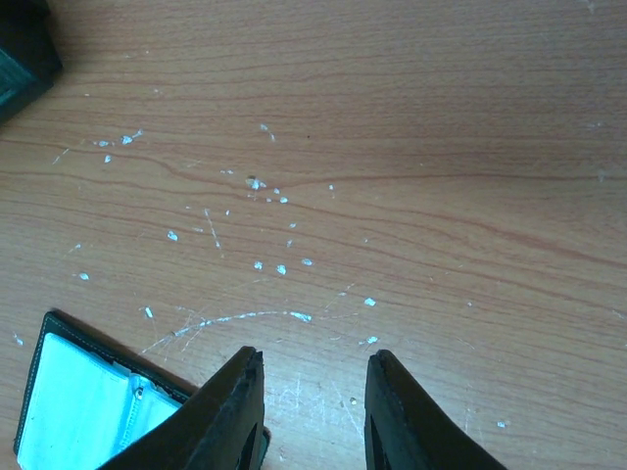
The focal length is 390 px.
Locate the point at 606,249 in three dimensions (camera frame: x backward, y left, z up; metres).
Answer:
(-0.147, -0.114, -0.006)

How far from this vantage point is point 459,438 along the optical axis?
0.183ft

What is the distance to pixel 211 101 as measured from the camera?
0.629 ft

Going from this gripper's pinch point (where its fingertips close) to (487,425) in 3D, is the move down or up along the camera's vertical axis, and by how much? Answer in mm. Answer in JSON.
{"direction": "down", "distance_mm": 51}

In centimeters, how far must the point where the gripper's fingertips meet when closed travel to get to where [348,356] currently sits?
9.0

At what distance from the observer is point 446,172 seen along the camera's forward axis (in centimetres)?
16.2

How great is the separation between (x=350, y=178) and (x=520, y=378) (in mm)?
112

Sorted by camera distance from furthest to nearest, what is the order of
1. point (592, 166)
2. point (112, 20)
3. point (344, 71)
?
point (112, 20) → point (344, 71) → point (592, 166)

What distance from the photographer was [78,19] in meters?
0.212

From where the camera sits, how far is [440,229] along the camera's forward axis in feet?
0.540

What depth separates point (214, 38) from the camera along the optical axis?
0.619 feet

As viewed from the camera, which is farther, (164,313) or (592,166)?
(164,313)

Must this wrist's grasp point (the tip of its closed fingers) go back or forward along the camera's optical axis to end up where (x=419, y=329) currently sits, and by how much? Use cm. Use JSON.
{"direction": "forward", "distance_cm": 7.5}

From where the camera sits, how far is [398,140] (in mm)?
167

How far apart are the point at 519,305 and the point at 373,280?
0.061 metres

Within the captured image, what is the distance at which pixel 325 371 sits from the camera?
0.606ft

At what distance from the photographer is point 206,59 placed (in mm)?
191

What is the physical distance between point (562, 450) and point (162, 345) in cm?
19.7

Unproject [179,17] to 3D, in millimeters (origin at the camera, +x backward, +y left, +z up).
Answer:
(-193, 68, 110)

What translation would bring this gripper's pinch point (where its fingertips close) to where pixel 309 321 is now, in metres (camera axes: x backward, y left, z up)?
(-0.090, 0.003, -0.010)

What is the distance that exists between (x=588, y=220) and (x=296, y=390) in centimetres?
14.8

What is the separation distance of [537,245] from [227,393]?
0.139 m

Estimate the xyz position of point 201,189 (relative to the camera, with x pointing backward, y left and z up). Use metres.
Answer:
(-0.197, 0.057, 0.022)

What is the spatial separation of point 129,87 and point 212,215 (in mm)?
85

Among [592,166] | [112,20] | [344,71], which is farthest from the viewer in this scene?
[112,20]

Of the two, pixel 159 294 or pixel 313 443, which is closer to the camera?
pixel 313 443

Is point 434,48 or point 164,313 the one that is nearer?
point 434,48
